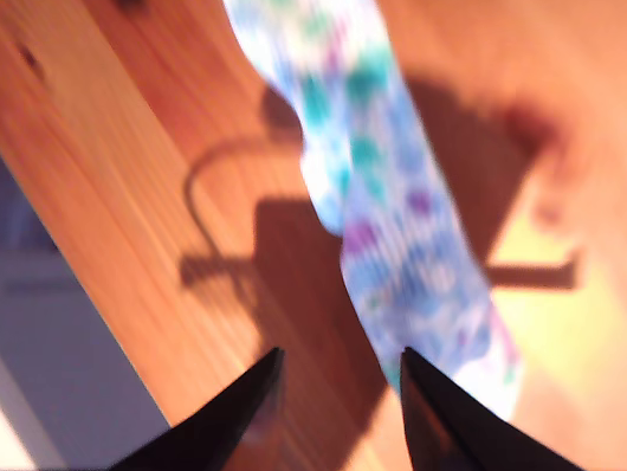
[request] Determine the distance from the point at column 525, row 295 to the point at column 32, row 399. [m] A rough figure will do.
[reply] About 0.27 m.
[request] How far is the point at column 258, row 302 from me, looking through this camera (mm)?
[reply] About 280 mm.
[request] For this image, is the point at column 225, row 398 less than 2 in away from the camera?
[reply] No.
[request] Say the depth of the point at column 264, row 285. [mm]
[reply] About 280 mm.
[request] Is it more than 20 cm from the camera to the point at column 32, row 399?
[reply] Yes.
